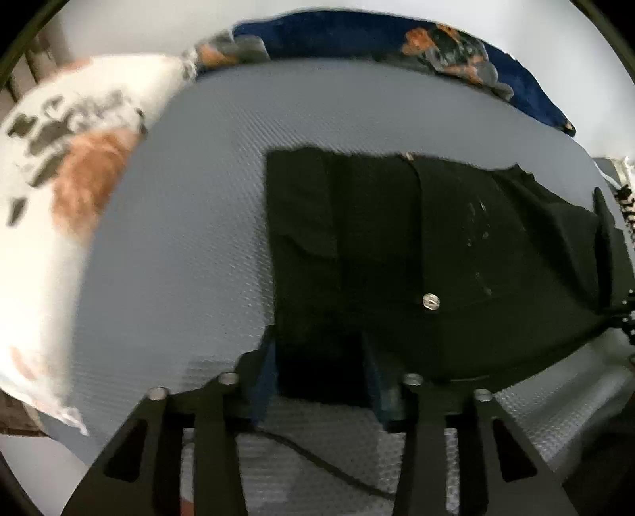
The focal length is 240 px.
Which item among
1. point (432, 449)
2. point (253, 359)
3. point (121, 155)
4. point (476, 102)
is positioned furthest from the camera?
point (476, 102)

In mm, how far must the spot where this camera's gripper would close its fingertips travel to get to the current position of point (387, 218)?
76

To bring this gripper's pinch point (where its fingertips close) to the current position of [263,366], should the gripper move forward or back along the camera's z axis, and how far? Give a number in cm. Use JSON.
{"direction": "back", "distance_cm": 4.7}

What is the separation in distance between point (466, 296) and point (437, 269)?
0.03m

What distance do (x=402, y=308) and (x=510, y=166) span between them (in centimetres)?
28.4

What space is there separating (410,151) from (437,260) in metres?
0.15

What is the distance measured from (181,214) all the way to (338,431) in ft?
0.72

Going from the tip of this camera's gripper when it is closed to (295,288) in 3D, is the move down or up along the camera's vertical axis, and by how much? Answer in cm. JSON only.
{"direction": "up", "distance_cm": 2.4}

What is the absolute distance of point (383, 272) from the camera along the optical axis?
0.426ft

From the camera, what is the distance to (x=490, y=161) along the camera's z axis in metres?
0.23

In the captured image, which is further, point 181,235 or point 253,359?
point 181,235

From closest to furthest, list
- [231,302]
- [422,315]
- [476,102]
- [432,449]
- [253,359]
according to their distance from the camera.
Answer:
[432,449], [253,359], [422,315], [231,302], [476,102]

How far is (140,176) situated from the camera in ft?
0.73

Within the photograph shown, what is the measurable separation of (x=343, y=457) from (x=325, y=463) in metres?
0.01

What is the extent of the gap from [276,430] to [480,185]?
23.3cm

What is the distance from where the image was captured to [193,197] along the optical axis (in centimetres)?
20.5

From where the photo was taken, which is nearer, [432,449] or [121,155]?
[432,449]

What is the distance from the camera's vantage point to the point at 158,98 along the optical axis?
0.25 metres

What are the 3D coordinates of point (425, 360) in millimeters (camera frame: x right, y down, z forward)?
(60, 51, 119)

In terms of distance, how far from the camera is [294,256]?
12.7 centimetres

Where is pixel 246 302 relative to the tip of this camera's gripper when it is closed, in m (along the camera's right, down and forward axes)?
(-0.051, -0.010, 0.039)

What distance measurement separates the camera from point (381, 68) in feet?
1.05

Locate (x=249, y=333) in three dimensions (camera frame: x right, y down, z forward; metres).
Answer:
(-0.047, 0.046, 0.161)

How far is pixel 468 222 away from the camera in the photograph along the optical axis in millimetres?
140

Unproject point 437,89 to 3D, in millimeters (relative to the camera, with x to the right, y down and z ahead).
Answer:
(208, -311, 301)

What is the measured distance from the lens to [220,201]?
7.97 inches

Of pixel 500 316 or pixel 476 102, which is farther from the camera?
pixel 476 102
